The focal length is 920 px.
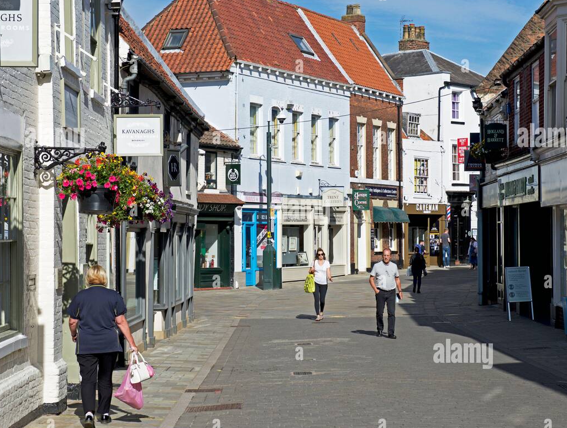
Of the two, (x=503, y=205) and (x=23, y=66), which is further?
(x=503, y=205)

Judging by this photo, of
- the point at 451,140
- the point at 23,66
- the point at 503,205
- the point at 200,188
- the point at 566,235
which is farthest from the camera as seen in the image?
the point at 451,140

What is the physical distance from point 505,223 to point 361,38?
2809 cm

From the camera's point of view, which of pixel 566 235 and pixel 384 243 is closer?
pixel 566 235

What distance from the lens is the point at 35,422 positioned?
1010cm

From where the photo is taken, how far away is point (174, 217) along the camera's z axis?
21742 millimetres

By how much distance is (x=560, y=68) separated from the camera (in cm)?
1910

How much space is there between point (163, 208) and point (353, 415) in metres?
5.09

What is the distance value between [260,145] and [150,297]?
2159 cm

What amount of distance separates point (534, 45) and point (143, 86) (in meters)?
9.55

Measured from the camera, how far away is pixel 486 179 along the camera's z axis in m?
28.8

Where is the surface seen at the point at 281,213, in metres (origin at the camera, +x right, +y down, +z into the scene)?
(-0.11, -0.01, 40.49)

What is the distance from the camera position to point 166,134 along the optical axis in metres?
20.6

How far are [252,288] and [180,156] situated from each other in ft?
51.5

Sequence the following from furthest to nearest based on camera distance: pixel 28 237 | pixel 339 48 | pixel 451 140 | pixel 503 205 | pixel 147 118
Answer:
pixel 451 140, pixel 339 48, pixel 503 205, pixel 147 118, pixel 28 237

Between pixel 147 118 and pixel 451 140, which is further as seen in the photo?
pixel 451 140

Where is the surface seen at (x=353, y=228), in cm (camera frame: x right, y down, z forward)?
(355, 74, 4606)

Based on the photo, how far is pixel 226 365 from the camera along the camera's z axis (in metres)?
15.5

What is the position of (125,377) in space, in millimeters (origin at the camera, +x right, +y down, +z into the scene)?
(-1699, 1759, 9852)

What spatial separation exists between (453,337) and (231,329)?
18.4 feet

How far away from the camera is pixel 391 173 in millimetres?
50470

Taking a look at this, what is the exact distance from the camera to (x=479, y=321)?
885 inches

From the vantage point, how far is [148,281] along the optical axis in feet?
60.6
